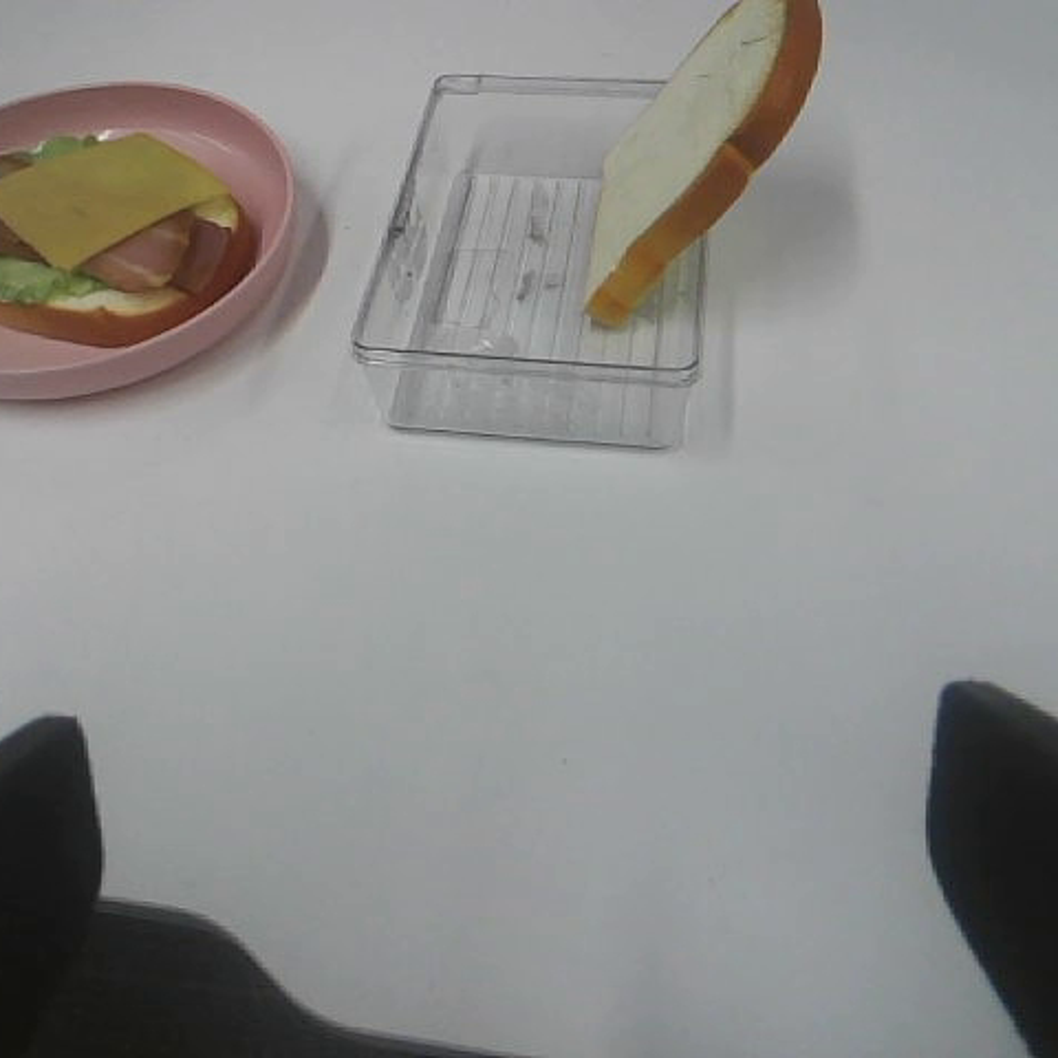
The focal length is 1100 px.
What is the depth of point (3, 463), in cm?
45.0
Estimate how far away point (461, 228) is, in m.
0.528
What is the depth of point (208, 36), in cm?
64.8
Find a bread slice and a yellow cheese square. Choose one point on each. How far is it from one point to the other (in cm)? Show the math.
Bread slice: pixel (724, 111), depth ≈ 41.4 cm
Yellow cheese square: pixel (82, 199), depth ≈ 49.4 cm
Difference across the image ≈ 27.0 cm
Depth difference = 49.4 - 41.4 = 8.0 cm
Distance = √(difference across the image² + depth difference²) = √(27.0² + 8.0²) = 28.2 cm
